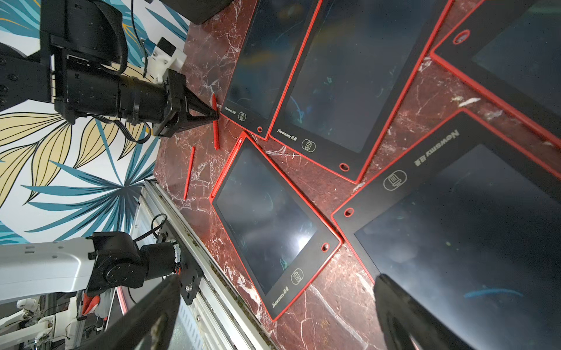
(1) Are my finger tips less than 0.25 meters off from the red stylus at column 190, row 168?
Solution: no
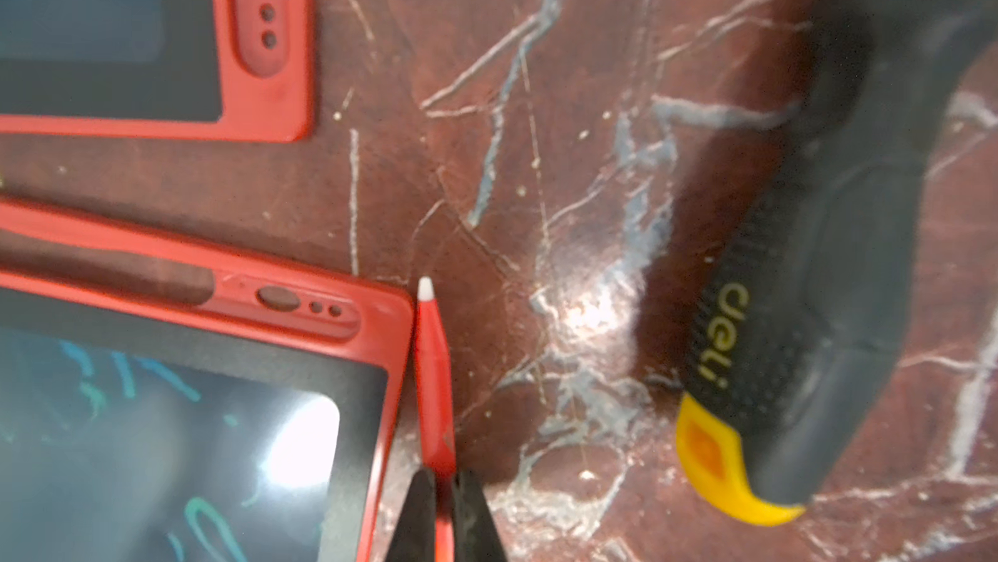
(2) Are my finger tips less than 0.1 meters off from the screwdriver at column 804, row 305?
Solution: yes
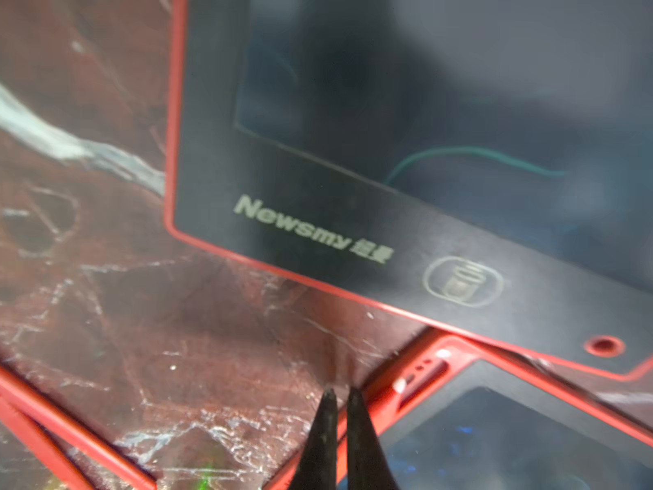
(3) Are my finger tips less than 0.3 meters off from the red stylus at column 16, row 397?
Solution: yes
